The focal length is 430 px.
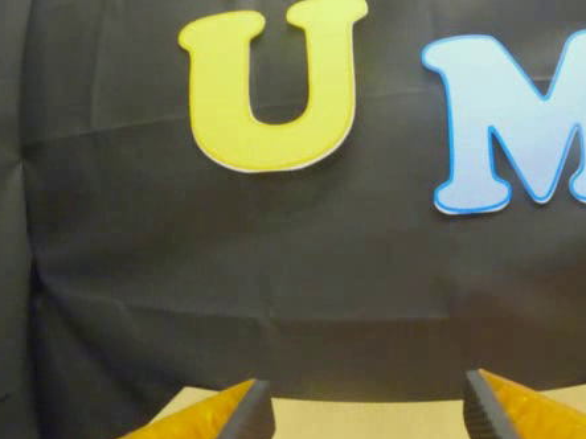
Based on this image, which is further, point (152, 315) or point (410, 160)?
point (152, 315)

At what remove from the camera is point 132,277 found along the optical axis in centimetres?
86.2

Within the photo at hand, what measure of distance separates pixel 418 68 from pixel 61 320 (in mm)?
1051

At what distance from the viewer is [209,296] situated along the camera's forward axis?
2.647 ft

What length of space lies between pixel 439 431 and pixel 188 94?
2.846ft

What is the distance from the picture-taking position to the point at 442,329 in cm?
67.1

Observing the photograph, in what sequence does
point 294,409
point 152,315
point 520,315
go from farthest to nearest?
point 152,315 → point 294,409 → point 520,315

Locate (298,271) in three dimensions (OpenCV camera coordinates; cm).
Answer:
(0.8, 10.6, 75.2)

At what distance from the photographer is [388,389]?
0.706 metres

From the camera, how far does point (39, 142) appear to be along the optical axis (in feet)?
3.129

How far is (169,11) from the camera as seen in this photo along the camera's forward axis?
2.867 ft

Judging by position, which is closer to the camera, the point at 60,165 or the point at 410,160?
the point at 410,160

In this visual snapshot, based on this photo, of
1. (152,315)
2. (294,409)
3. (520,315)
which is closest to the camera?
(520,315)

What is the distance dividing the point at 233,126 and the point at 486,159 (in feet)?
1.562

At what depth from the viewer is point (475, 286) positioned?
651mm

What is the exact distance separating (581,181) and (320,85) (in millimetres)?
513

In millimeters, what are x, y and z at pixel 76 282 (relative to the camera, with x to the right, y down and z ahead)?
(-524, 176, 912)

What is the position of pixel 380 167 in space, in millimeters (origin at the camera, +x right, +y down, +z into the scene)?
(149, -102, 710)

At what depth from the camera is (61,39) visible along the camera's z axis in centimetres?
95.4

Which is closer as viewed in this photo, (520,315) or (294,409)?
(520,315)

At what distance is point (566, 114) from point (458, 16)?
303 millimetres

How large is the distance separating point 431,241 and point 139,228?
0.586m

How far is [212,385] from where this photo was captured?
2.686ft
